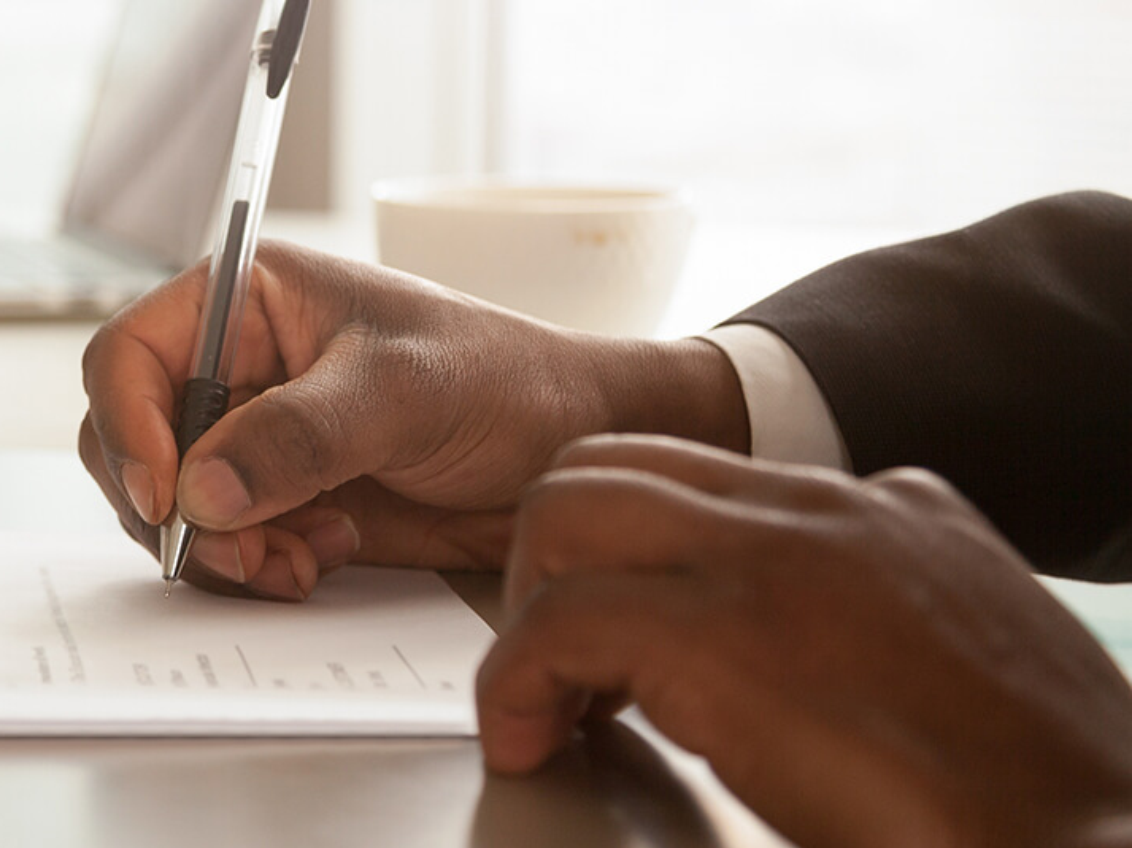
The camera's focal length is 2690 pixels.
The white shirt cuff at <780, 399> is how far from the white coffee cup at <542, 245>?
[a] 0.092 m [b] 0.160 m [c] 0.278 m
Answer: [b]
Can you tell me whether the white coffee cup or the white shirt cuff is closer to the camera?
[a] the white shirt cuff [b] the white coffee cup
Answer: [a]
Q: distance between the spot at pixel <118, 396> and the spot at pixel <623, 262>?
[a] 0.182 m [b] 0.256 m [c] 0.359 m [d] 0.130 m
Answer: [b]
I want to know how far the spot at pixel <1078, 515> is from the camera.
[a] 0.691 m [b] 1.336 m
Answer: [a]
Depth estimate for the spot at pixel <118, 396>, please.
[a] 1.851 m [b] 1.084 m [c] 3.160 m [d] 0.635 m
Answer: [d]
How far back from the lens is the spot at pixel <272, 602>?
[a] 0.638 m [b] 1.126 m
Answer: [a]
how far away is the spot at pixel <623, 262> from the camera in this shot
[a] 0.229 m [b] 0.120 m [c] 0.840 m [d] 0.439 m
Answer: [c]
